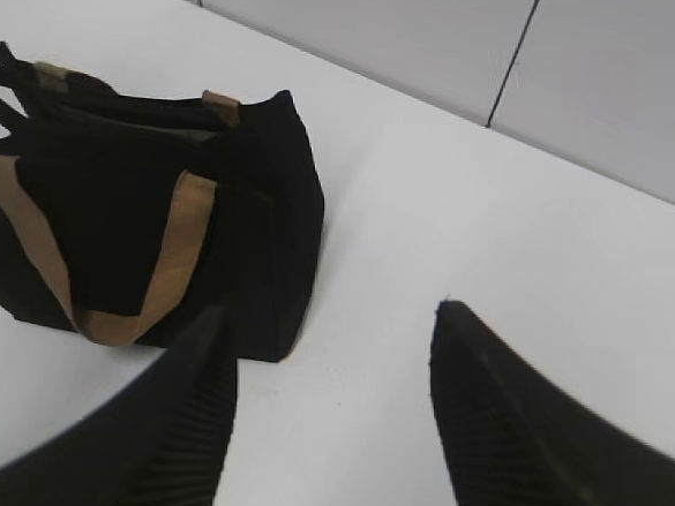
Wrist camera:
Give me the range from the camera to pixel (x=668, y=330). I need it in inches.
20.0 in
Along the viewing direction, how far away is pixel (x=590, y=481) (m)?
0.064 m
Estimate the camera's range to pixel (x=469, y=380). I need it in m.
0.097 m
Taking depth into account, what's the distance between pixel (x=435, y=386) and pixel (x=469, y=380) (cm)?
2.3 cm
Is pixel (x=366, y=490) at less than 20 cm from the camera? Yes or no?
No
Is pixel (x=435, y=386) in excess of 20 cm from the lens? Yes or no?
No
